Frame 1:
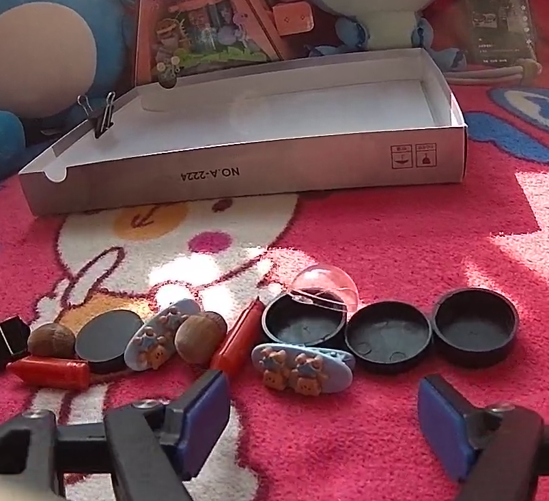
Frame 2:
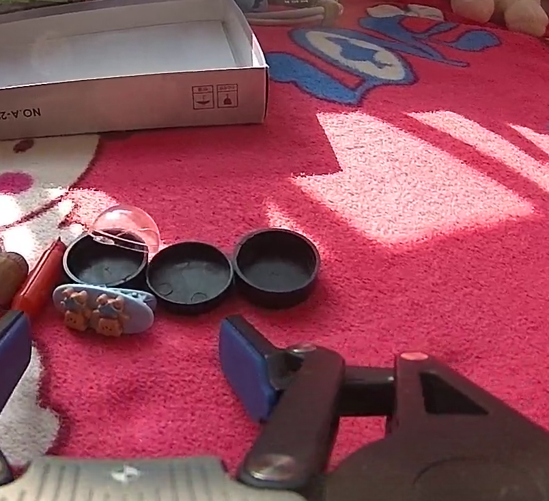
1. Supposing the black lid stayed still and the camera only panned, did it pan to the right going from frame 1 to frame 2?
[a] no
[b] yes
[b] yes
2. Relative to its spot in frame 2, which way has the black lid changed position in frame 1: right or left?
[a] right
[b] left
[a] right
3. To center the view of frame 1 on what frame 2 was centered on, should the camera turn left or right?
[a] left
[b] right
[b] right
